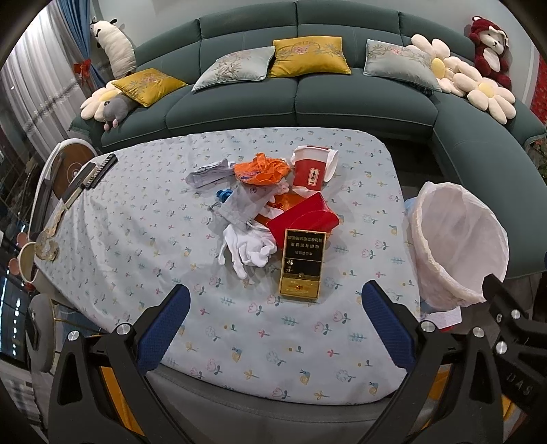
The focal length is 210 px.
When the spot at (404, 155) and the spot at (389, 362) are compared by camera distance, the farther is the spot at (404, 155).
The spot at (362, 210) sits 35 cm from the camera.
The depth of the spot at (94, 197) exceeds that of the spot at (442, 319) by 15 cm.
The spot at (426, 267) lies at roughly 26 cm from the camera.
